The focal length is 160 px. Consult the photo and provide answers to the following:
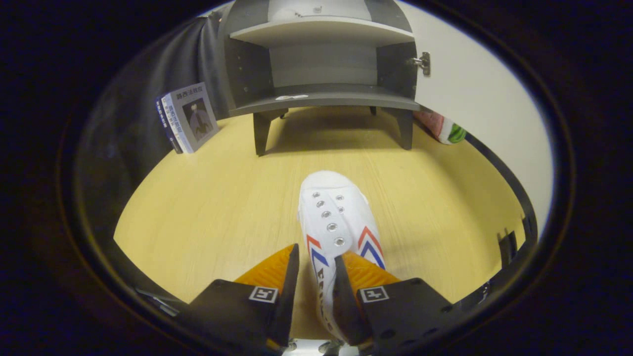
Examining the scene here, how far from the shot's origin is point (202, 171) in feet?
0.997

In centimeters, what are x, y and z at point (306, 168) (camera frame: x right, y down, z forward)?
(-2.5, -3.2, 28.8)

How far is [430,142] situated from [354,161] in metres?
0.266

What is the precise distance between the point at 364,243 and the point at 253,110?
27.7cm

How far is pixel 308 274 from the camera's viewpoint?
0.494ft

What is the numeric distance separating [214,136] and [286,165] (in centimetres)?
37.4

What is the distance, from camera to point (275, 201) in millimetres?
231

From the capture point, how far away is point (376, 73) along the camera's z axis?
1.328 feet

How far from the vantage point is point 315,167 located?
28.8cm

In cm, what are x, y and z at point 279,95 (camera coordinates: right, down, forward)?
(-8.4, -20.7, 27.6)

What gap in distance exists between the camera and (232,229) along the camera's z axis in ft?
0.638

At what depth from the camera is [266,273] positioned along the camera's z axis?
0.091 m

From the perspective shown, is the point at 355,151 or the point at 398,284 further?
the point at 355,151

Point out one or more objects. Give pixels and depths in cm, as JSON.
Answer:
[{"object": "pale wooden floor", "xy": [207, 207], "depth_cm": 22.5}, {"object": "shoe", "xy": [336, 217], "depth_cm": 14.5}, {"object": "cabinet", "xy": [322, 64], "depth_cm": 37.6}]

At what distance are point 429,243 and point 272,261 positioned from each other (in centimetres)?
18.8

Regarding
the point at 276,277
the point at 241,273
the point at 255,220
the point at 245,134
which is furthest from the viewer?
the point at 245,134

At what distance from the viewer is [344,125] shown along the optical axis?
43.2cm

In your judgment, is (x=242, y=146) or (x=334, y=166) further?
(x=242, y=146)
